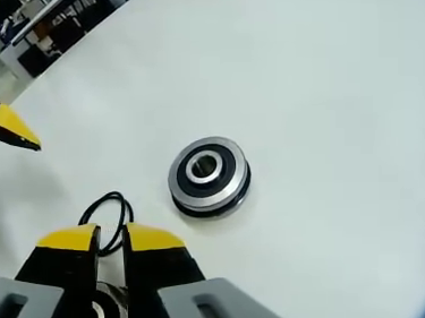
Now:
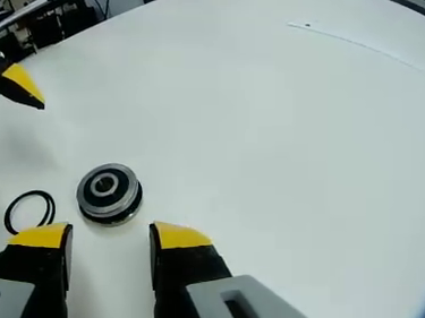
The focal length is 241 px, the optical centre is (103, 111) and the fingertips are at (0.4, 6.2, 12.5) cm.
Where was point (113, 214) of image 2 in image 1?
[223, 204]
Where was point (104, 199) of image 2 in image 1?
[208, 186]
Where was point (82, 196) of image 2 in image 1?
[176, 186]
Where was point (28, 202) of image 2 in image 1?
[101, 209]
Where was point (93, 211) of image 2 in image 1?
[193, 203]
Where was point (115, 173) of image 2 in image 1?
[214, 150]
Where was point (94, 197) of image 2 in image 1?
[194, 185]
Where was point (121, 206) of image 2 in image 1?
[232, 192]
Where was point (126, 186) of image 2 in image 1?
[232, 164]
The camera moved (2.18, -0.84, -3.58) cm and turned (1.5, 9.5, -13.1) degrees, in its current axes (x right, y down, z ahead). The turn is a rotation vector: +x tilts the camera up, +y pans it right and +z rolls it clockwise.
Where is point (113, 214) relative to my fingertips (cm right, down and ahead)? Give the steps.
In image 1: (223, 204)
Lens distortion: too large to triangulate
Depth by eye ~ 13.7 cm
Right of the camera ~ 0.6 cm
Down from the camera ~ 6.3 cm
From the fingertips = (right, down, depth) - fingertips = (0.6, 6.3, 13.7) - (0.4, 6.2, 12.5) = (0.2, 0.1, 1.2) cm
Would closing now pinch that exact spot? maybe
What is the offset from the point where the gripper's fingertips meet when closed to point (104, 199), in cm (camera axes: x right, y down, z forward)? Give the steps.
In image 1: (208, 186)
Lens distortion: too large to triangulate
Depth by eye ~ 14.4 cm
Right of the camera ~ 0.1 cm
Down from the camera ~ 5.5 cm
From the fingertips = (right, down, depth) - fingertips = (0.1, 5.5, 14.4) - (0.4, 6.2, 12.5) = (-0.3, -0.7, 1.9) cm
Would closing now pinch that exact spot? no
